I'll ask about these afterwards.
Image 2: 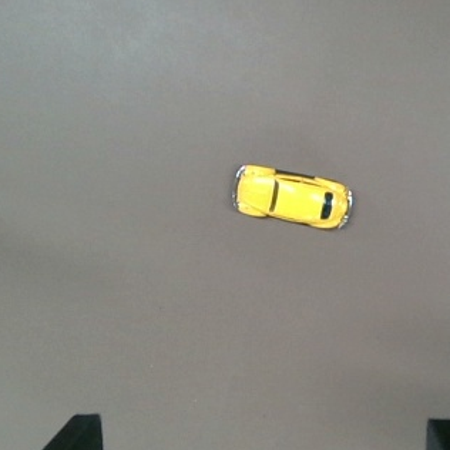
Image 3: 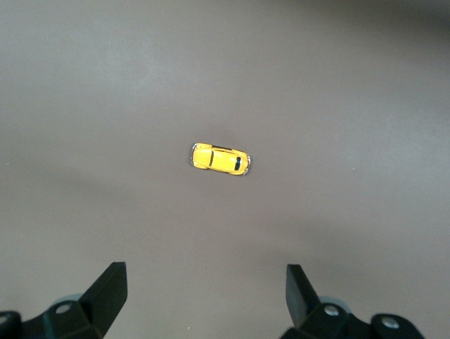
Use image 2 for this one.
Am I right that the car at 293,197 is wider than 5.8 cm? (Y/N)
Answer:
N
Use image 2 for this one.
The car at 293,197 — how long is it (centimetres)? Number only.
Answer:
10.8
